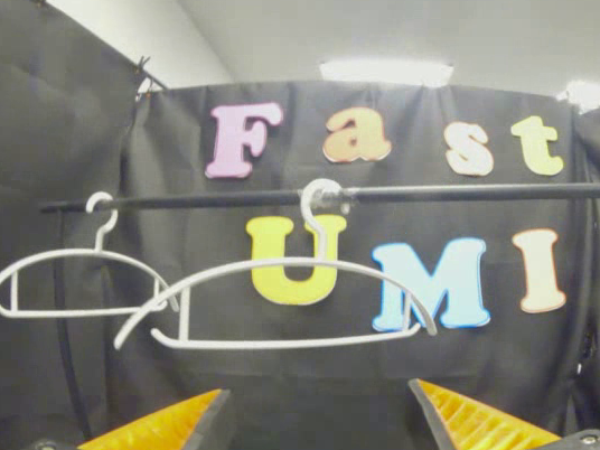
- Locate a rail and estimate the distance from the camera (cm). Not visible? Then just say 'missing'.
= (361, 195), 37 cm
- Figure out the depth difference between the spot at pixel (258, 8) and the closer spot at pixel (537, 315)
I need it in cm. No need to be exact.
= 157
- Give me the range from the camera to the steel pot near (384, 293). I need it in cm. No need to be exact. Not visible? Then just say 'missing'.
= missing
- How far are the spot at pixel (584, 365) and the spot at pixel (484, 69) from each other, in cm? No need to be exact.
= 301
